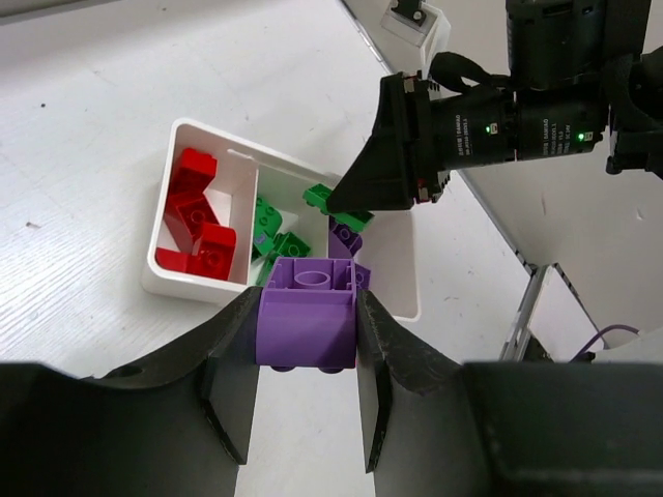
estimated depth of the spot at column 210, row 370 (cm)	8.3
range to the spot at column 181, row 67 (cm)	46.8
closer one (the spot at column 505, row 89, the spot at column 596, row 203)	spot at column 505, row 89
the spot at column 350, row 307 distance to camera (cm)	13.3
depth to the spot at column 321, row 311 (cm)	13.1
